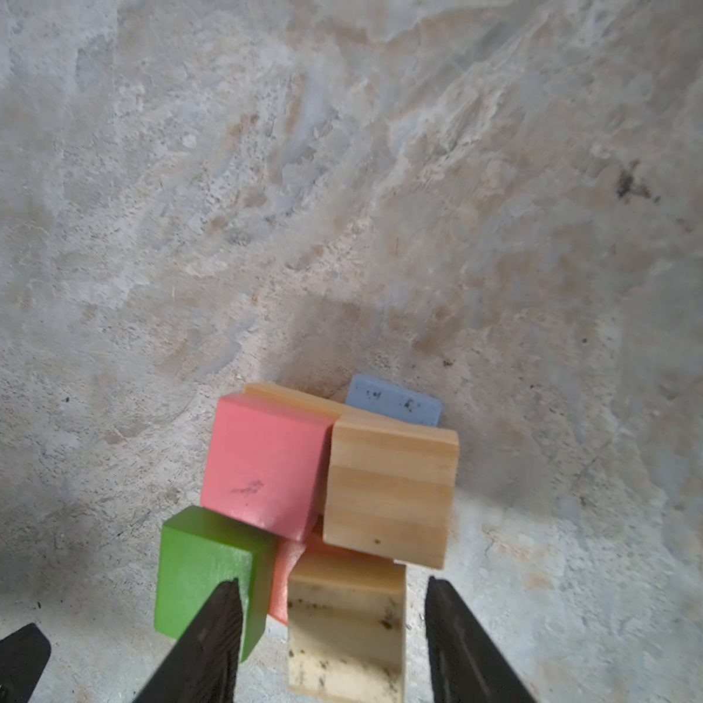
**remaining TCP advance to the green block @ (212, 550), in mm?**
16 millimeters

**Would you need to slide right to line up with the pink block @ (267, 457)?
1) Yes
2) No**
2) No

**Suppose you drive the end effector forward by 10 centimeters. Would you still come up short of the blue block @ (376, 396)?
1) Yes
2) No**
2) No

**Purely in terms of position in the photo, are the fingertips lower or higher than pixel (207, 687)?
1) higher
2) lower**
1) higher

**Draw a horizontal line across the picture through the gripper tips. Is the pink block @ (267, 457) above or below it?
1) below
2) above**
2) above

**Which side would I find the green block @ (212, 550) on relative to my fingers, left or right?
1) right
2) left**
2) left

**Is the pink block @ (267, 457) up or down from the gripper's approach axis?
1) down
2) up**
2) up

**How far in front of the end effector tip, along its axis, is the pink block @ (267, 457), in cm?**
2.1 centimeters

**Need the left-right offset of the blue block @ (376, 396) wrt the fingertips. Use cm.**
right: 1.6 centimeters

